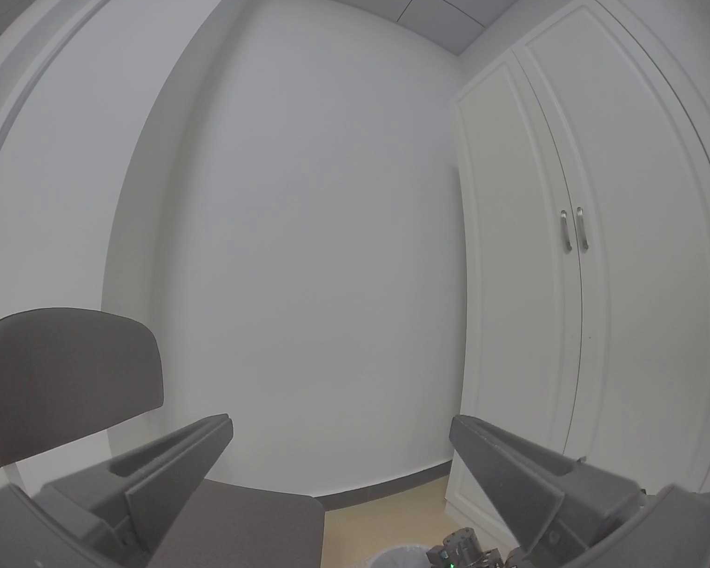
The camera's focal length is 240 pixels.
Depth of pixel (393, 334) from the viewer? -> 93.2 centimeters
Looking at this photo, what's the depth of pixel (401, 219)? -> 101.3 centimeters
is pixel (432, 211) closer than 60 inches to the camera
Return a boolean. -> true
